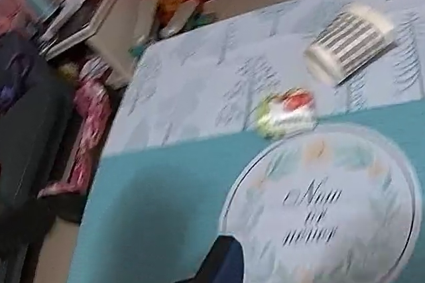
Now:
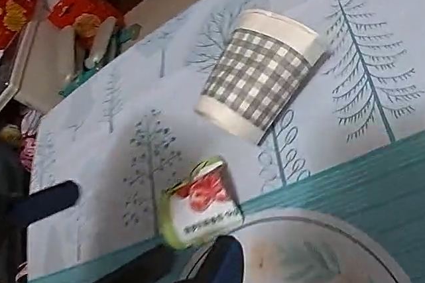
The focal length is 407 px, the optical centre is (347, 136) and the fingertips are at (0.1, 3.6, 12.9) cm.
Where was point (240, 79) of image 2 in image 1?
[341, 39]
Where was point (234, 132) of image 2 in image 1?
[325, 71]
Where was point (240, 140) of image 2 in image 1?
[325, 81]
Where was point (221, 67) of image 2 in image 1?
[329, 31]
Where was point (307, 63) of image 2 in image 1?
[384, 42]
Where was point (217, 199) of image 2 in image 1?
[302, 108]
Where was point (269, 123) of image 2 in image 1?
[348, 73]
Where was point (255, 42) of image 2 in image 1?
[355, 21]
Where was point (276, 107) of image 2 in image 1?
[357, 63]
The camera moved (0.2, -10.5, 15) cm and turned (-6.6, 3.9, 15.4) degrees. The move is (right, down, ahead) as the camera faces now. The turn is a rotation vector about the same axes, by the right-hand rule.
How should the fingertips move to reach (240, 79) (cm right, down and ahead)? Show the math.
Same point in image 1: (341, 39)
Lens distortion: small
Corrected for the turn = (341, 39) rotated by (6.6, -3.9, -15.4) degrees = (280, -3)
Parallax in y = -3 − 79 = -82 px
Pixels from centre = -3 − 136 = -139 px
Depth = (focal length × move down − pixels from centre × move ahead) / parallax = (407 × (-10.5) − (-139) × 15) / (-82) = (-4273.5 − (-2085)) / (-82) = -2188.5 / (-82) = 26.7 cm
Right of the camera ≈ -7.2 cm
Down from the camera ≈ -3.9 cm
From the fingertips = (right, down, depth) − fingertips = (-7.2, -3.9, 26.7) − (0.1, 3.6, 12.9) = (-7.3, -7.5, 13.8) cm
Between the fingers? no
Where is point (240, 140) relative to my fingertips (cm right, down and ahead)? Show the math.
Same point in image 1: (325, 81)
Lens distortion: small
Corrected for the turn = (325, 81) rotated by (6.6, -3.9, -15.4) degrees = (276, 44)
Parallax in y = 44 − 140 = -96 px
Pixels from centre = 44 − 136 = -92 px
Depth = (focal length × move down − pixels from centre × move ahead) / parallax = (407 × (-10.5) − (-92) × 15) / (-96) = (-4273.5 − (-1380)) / (-96) = -2893.5 / (-96) = 30.1 cm
Right of the camera ≈ -8.1 cm
Down from the camera ≈ 0.3 cm
From the fingertips = (right, down, depth) − fingertips = (-8.1, 0.3, 30.1) − (0.1, 3.6, 12.9) = (-8.2, -3.3, 17.2) cm
Between the fingers? no
